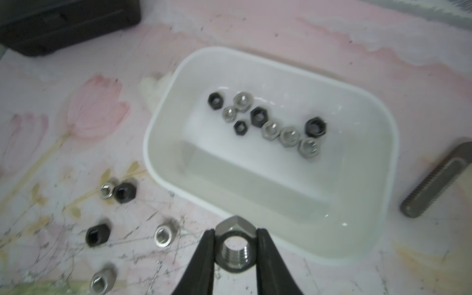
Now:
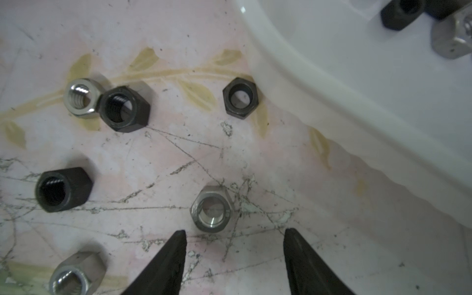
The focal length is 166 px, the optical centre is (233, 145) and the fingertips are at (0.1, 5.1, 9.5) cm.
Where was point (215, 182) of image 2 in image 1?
[167, 221]
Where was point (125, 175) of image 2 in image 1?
[125, 224]
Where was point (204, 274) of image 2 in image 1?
[164, 272]
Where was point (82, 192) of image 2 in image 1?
[105, 236]
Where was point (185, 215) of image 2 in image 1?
[154, 241]
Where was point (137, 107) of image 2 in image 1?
[129, 191]
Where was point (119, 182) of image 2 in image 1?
[123, 228]
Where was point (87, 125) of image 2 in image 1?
[108, 202]
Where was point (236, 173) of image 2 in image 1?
[177, 215]
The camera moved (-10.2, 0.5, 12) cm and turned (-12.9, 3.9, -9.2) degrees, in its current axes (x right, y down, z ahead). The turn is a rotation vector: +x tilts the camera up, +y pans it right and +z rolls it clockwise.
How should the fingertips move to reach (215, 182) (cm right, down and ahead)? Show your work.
In image 1: (167, 221)
Lens distortion: small
Corrected for the turn = (167, 221) rotated by (12.9, -3.9, 9.2) degrees = (150, 169)
Disparity in x = 150 - 215 = -65 px
Pixels from centre = 150 - 233 = -83 px
Depth = (focal length × move right - pixels from centre × move ahead) / disparity = (166 × (-10.2) - (-83) × 12) / (-65) = (-1693.2 - (-996)) / (-65) = -697.2 / (-65) = 10.7 cm
Right of the camera = (x - centre x) × depth / focal length = (215 - 233) × 10.7 / 166 = -1.2 cm
Down from the camera = (y - centre y) × depth / focal length = (182 - 145) × 10.7 / 166 = 2.4 cm
From the fingertips = (right, down, depth) - fingertips = (-1.2, 2.4, 10.7) - (0.1, 5.1, 9.5) = (-1.3, -2.7, 1.2) cm
Is that point where the fingertips would close? no
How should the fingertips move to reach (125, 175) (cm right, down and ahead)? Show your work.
In image 1: (125, 224)
Lens distortion: small
Corrected for the turn = (125, 224) rotated by (12.9, -3.9, 9.2) degrees = (108, 167)
Disparity in x = 108 - 125 = -17 px
Pixels from centre = 108 - 233 = -125 px
Depth = (focal length × move right - pixels from centre × move ahead) / disparity = (166 × (-10.2) - (-125) × 12) / (-17) = (-1693.2 - (-1500)) / (-17) = -193.2 / (-17) = 11.4 cm
Right of the camera ≈ -7.5 cm
Down from the camera ≈ 1.9 cm
From the fingertips = (right, down, depth) - fingertips = (-7.5, 1.9, 11.4) - (0.1, 5.1, 9.5) = (-7.6, -3.2, 1.9) cm
Is that point where the fingertips would close? no
